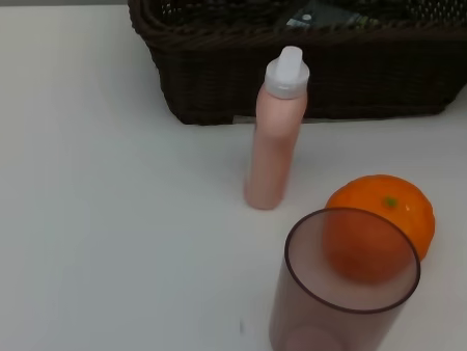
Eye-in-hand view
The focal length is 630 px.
Operator: Imagine someone sliding the pink bottle over to the dark brown basket @ x=407, y=64. Right or left, in the image?
(A) right
(B) left
Robot: A
Operator: Is the pink bottle skinnier than 70 mm?
(A) Yes
(B) No
Robot: A
Operator: To reach the mauve cup in this image, which way should the pink bottle go vertically?
(A) down
(B) up
Robot: A
Operator: In camera-relative terms, what left/right, up/down and forward/back movement carries the dark brown basket @ x=407, y=64 to the position of the mauve cup @ x=349, y=275?
(A) left by 75 mm, down by 155 mm and back by 105 mm
(B) left by 75 mm, up by 155 mm and back by 105 mm
(C) right by 75 mm, up by 155 mm and back by 105 mm
(D) right by 75 mm, down by 155 mm and back by 105 mm
Robot: A
